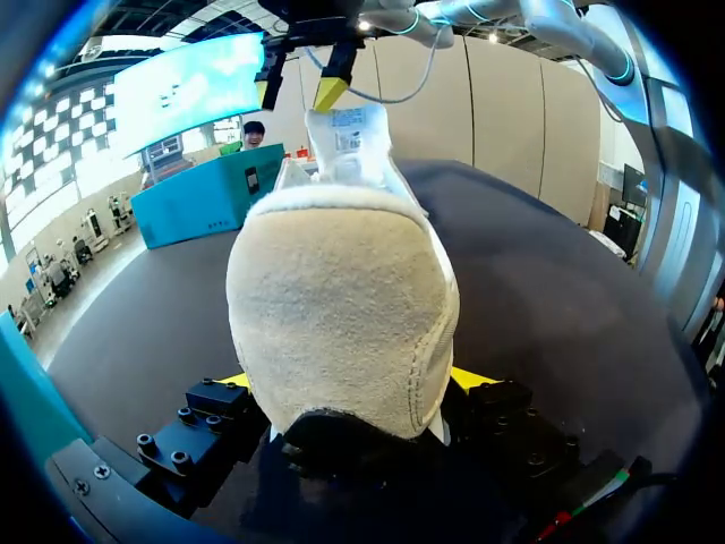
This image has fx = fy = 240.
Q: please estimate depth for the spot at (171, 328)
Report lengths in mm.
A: 188 mm
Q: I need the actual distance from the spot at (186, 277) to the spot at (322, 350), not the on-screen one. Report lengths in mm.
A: 321 mm
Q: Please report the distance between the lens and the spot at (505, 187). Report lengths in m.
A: 0.507 m
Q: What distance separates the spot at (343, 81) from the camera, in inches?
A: 6.3 in
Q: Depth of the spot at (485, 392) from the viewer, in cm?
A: 6.8 cm
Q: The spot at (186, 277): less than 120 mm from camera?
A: no
